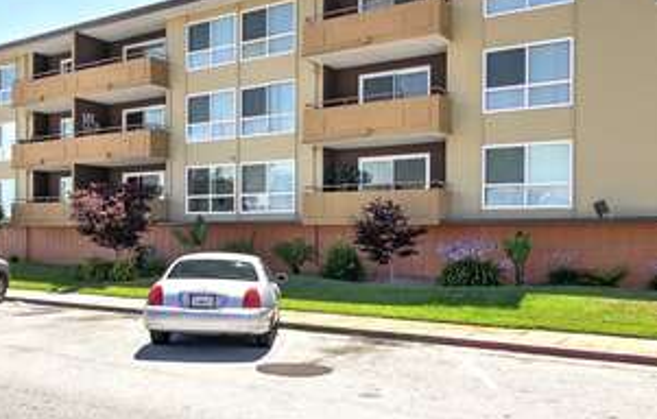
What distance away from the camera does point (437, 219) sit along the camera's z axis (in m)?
22.7

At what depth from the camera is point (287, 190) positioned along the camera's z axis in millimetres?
26759

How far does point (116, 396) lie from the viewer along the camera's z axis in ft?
25.2

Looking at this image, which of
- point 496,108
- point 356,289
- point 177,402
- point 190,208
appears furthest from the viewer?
point 190,208

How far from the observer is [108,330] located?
13.6 m

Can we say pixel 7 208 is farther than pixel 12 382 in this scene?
Yes

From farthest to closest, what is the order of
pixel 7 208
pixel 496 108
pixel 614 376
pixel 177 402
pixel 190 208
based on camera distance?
pixel 7 208 > pixel 190 208 > pixel 496 108 > pixel 614 376 > pixel 177 402

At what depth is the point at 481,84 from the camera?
23.4m

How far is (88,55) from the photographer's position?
107 feet

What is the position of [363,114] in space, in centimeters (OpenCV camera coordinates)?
(117, -326, 2397)

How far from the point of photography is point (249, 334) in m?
11.4

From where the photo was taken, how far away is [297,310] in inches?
658

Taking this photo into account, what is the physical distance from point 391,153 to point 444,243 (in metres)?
4.12

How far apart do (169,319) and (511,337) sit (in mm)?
6282

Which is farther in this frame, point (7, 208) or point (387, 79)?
point (7, 208)

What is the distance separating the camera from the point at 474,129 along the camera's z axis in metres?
23.4

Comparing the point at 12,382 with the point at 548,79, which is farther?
the point at 548,79

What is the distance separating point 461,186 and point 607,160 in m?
4.58

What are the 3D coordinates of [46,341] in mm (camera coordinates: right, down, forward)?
(-5048, 2366, 11902)

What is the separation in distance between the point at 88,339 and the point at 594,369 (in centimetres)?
865

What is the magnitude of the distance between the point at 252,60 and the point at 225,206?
6052 millimetres

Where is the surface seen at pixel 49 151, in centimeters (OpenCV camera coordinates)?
(-1328, -272, 3207)

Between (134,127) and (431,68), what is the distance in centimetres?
1491
